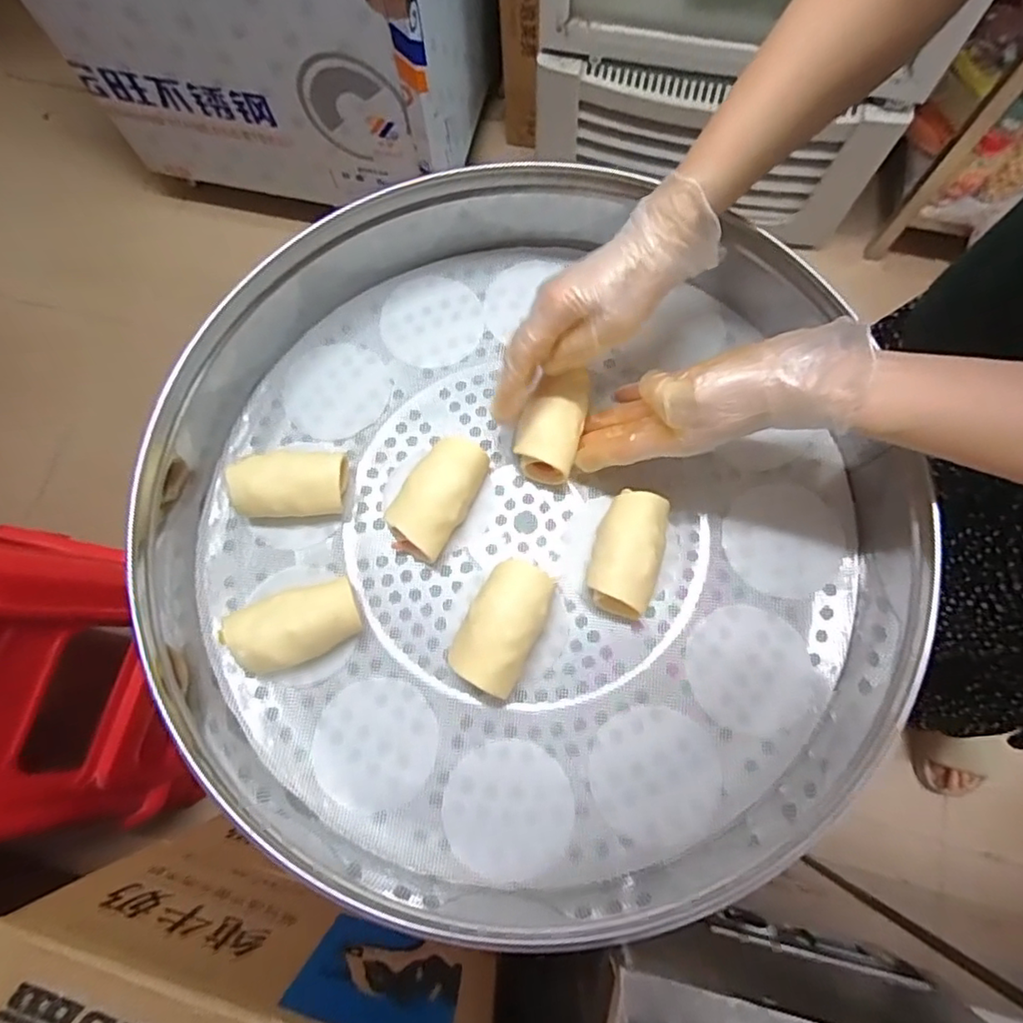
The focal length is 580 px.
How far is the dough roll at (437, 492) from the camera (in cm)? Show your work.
Endpoints: (474, 441), (404, 547)
Real size ≈ 9.7 cm
Size in the image = √((474 - 404)² + (547 - 441)²) = 127 px
Distance from the camera = focal length · real size / size in the image = 580 · 9.7 / 127 = 44.3 cm
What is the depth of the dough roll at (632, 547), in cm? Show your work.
Endpoints: (643, 491), (613, 615)
Real size ≈ 9.4 cm
Size in the image = √((643 - 613)² + (615 - 491)²) = 128 px
Distance from the camera = focal length · real size / size in the image = 580 · 9.4 / 128 = 42.6 cm
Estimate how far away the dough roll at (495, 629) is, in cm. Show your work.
Endpoints: (534, 564), (473, 686)
Real size ≈ 9.7 cm
Size in the image = √((534 - 473)² + (686 - 564)²) = 136 px
Distance from the camera = focal length · real size / size in the image = 580 · 9.7 / 136 = 41.4 cm
